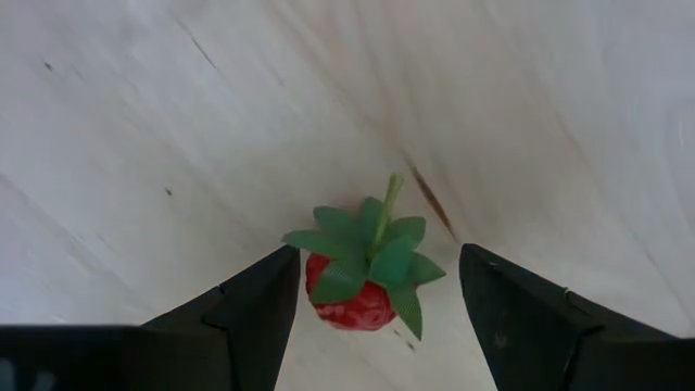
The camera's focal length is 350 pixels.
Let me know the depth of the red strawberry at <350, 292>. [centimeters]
9.7
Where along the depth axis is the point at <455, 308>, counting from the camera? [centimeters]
11.3
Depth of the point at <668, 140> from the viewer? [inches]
3.8
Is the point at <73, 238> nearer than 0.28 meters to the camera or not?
Yes.
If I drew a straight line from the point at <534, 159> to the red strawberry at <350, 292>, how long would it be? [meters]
0.065
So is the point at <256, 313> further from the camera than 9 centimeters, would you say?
No.
